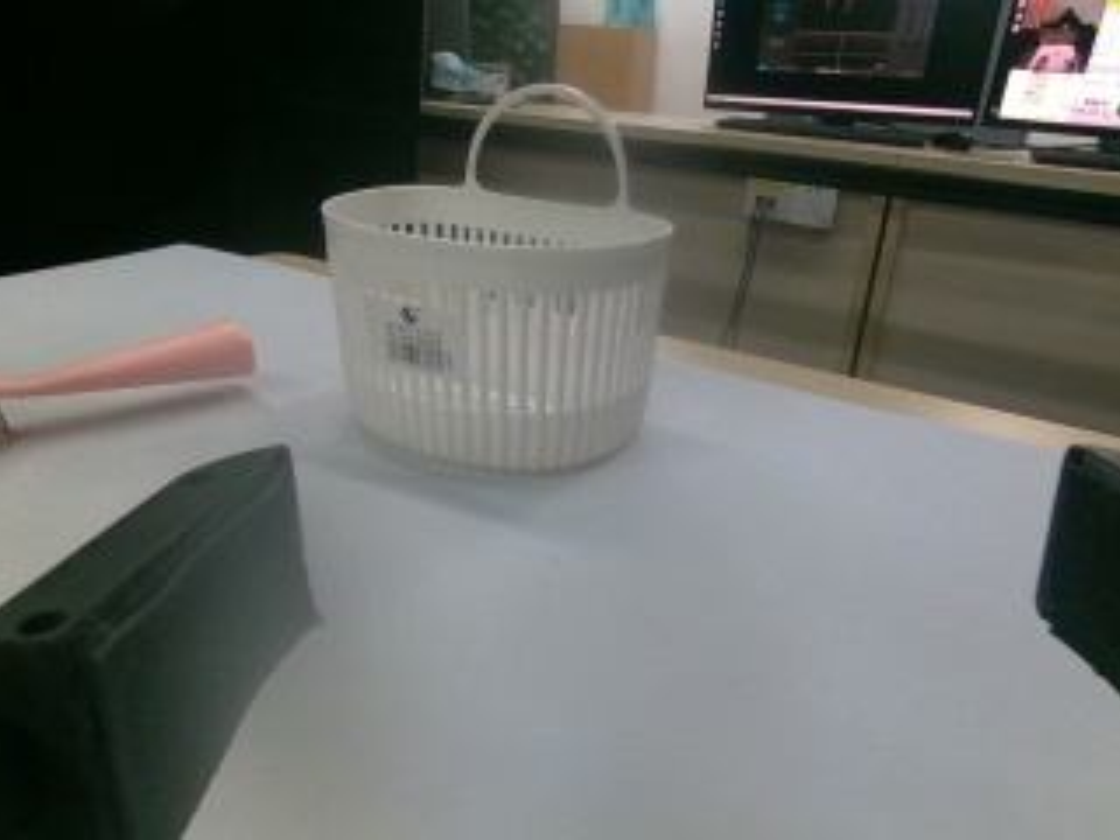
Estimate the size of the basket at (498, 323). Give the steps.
Actual span ≈ 14.6 cm
Edges: (334, 306), (666, 261)
Span in pixels = √((666 − 334)² + (306 − 261)²) = 335 px
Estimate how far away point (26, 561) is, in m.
0.257
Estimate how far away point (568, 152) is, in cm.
158.2
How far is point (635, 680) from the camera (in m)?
0.225
